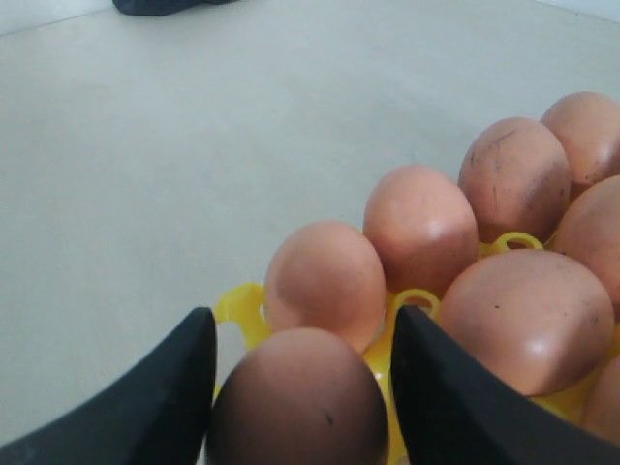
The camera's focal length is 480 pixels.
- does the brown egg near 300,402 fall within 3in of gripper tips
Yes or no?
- Yes.
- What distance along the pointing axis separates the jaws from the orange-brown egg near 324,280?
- 35mm.
